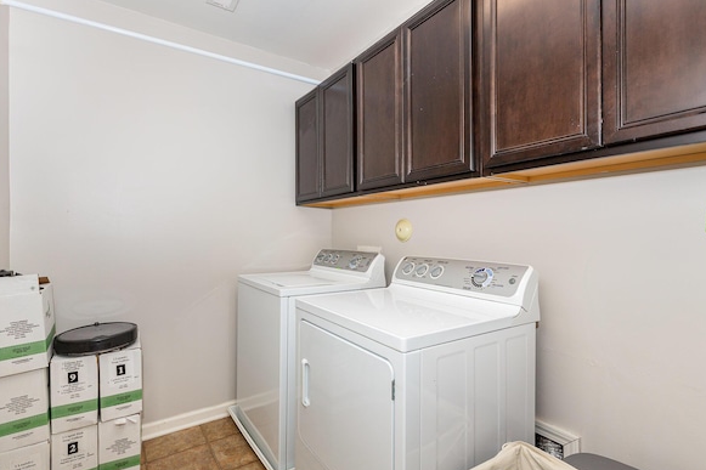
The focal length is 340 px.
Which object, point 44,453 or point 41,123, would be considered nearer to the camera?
point 44,453

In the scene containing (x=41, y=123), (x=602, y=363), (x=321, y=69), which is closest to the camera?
(x=602, y=363)

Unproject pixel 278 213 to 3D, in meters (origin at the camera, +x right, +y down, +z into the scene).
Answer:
(-0.58, -0.17, 2.63)

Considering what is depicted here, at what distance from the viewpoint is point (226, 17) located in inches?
84.0

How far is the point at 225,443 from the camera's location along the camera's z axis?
2075mm

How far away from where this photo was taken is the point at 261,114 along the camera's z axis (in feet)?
8.34

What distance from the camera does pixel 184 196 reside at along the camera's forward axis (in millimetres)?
2251

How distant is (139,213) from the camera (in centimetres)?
211

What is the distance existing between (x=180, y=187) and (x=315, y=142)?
37.6 inches

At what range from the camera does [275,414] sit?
1.77m

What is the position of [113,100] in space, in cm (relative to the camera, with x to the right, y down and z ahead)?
(-145, -82, 204)

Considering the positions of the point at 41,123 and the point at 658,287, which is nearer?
the point at 658,287

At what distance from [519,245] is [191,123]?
2.13 meters

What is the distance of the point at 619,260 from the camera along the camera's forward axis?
1.21 m

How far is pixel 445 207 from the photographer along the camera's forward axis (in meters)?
1.88

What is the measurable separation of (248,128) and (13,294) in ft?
5.34

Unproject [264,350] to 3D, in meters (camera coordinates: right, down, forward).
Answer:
(-0.50, 0.65, 1.89)

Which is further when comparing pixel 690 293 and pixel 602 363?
pixel 602 363

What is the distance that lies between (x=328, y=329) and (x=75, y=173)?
5.84ft

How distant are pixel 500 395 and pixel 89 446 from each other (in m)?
1.98

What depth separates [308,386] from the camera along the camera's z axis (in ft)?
4.75

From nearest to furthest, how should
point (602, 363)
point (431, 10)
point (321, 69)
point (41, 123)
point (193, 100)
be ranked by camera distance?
point (602, 363) < point (431, 10) < point (41, 123) < point (193, 100) < point (321, 69)

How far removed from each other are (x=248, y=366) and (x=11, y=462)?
1.09 meters
